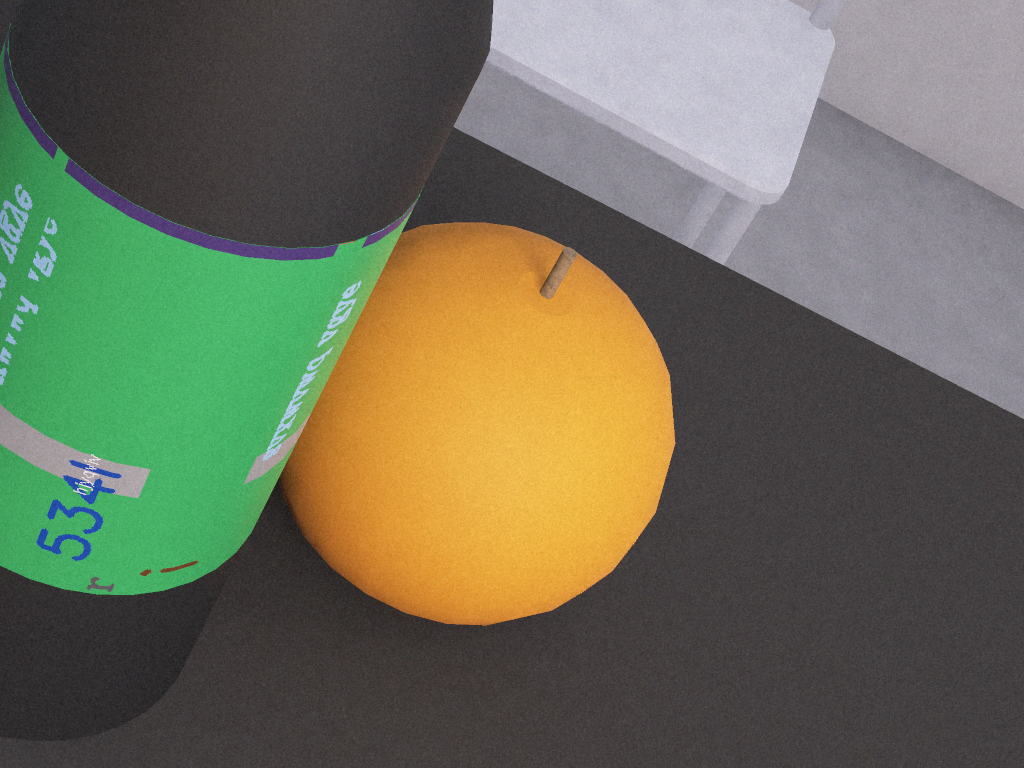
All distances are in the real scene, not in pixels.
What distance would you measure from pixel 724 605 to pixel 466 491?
0.10 metres

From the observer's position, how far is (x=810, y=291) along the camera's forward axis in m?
3.10

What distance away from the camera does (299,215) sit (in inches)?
10.78

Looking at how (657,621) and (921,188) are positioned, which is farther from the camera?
(921,188)

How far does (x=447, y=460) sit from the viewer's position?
0.35 meters

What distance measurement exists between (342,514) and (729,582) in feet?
0.35

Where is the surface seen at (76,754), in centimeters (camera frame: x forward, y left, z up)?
(35.1, 7.1, -6.1)

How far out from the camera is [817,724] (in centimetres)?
42.3

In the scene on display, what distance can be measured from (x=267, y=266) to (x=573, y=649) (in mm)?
154

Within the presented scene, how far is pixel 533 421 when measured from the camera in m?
0.36

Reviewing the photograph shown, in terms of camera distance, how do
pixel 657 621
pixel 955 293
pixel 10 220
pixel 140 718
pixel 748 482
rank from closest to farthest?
1. pixel 10 220
2. pixel 140 718
3. pixel 657 621
4. pixel 748 482
5. pixel 955 293

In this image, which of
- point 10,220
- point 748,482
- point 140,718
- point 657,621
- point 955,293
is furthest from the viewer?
point 955,293

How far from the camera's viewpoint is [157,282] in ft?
0.92

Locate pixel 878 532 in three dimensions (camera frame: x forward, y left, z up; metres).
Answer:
(0.471, -0.080, -0.033)

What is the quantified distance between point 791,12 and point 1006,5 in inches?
29.84

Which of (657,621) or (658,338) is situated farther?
(658,338)

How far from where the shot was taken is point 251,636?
0.38 meters

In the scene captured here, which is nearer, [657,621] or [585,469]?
[585,469]

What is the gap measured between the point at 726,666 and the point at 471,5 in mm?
192

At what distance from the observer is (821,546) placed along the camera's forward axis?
46.0 cm

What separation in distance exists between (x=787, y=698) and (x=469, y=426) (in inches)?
4.26

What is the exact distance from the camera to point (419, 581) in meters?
0.37

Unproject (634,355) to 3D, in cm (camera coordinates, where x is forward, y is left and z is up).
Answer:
(37.4, -2.1, 0.5)
